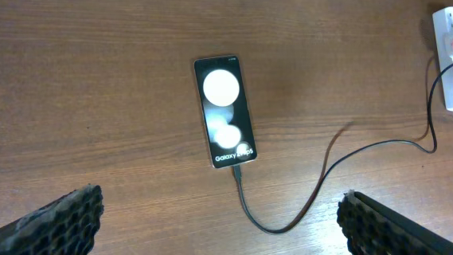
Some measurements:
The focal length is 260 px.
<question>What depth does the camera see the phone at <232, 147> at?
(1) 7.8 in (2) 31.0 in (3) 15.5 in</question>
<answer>3</answer>
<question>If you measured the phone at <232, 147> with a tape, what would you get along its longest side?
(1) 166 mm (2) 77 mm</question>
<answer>1</answer>
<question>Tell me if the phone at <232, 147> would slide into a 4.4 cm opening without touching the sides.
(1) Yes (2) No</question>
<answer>2</answer>
